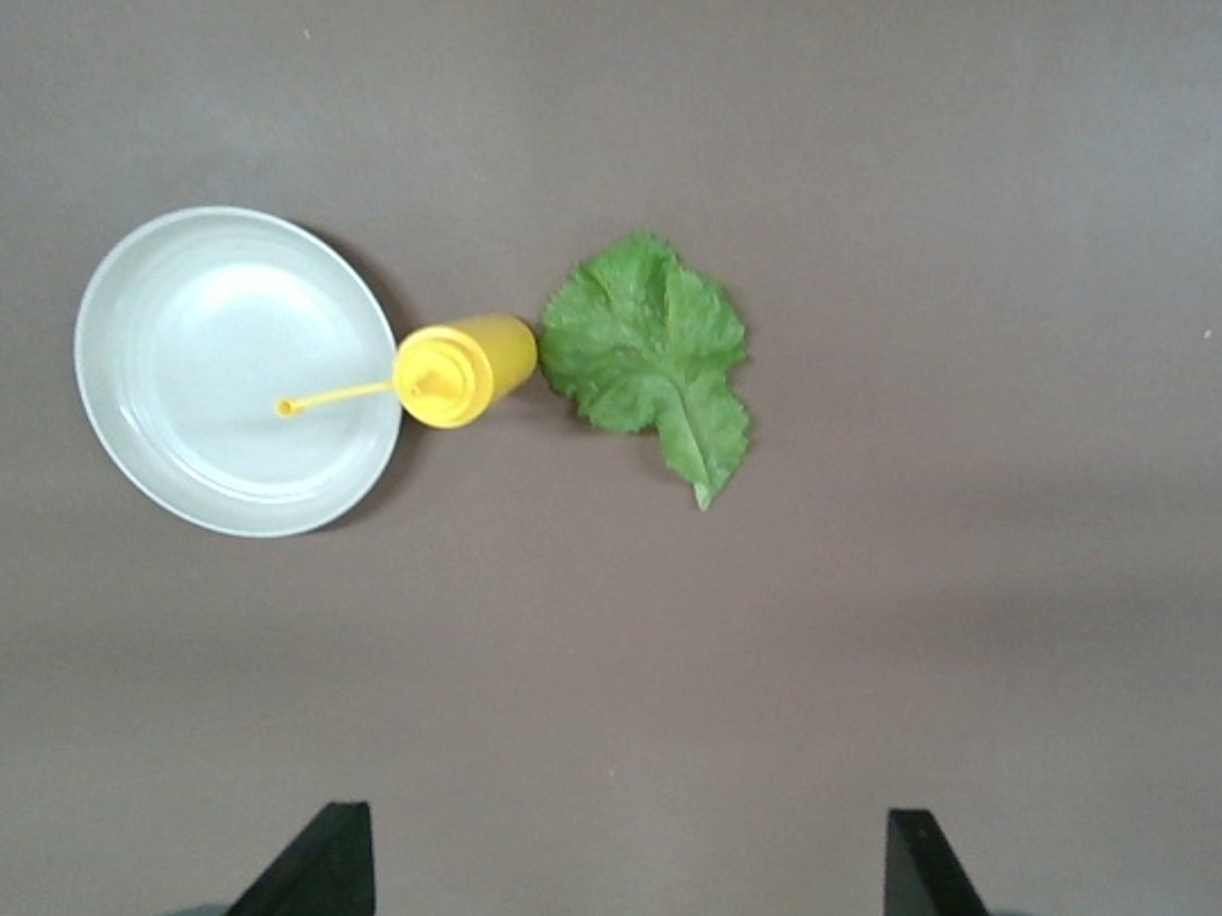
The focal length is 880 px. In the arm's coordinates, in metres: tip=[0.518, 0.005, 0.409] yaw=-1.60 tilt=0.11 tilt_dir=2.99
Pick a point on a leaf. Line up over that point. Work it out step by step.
Leaf: at (640, 345)
Where the gripper would land: (679, 463)
Gap right in the picture: about -0.022 m
Gap up in the picture: about 0.071 m
Picture right, in the arm's axes = (cos(yaw), sin(yaw)) = (cos(-1.60), sin(-1.60)) = (-0.029, -1.000)
Picture up, in the arm's axes = (-sin(yaw), cos(yaw)) = (1.000, -0.029)
Move = gap right * picture right + gap up * picture up = -0.022 * (-0.029, -1.000) + 0.071 * (1.000, -0.029) = (0.072, 0.020) m
New position = tip + move = (0.518, 0.005) + (0.072, 0.020) = (0.590, 0.025) m
Length of the move = sqrt(0.072^2 + 0.020^2) = 0.075 m
Already lined up (within 0.02 m)? 0.075 >= 0.02, so no
